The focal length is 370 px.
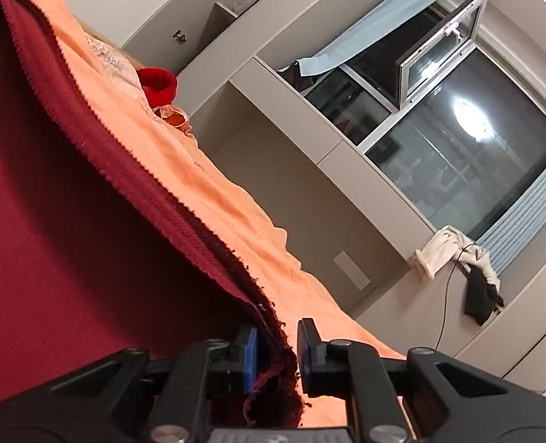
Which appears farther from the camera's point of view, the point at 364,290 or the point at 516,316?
the point at 364,290

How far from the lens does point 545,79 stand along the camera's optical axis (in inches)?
80.08

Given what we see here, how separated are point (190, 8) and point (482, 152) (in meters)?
2.198

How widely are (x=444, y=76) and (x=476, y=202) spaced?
934 millimetres

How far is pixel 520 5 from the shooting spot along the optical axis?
69.06 inches

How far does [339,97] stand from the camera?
2551 millimetres

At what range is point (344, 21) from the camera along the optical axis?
86.32 inches

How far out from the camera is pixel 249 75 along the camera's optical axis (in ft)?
6.282

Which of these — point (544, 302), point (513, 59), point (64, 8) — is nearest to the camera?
point (64, 8)

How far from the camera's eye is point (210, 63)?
1965 millimetres

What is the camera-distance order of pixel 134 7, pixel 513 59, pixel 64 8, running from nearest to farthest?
pixel 64 8 < pixel 134 7 < pixel 513 59

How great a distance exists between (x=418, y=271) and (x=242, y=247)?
1390 mm

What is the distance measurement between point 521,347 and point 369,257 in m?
1.042

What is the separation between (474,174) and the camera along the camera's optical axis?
2.398 m

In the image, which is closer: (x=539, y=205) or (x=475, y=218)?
(x=539, y=205)

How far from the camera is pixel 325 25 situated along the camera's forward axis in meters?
2.116

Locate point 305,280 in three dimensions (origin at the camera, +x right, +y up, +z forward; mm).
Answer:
(49, -89, 564)

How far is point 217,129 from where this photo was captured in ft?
7.306

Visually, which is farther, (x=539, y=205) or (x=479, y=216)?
(x=479, y=216)

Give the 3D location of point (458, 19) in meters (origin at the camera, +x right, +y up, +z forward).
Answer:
(1.084, 1.218, 1.789)

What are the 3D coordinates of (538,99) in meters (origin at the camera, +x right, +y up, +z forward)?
(1.921, 0.921, 2.129)

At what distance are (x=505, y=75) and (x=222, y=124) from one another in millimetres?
2139

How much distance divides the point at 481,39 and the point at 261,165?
188.6cm
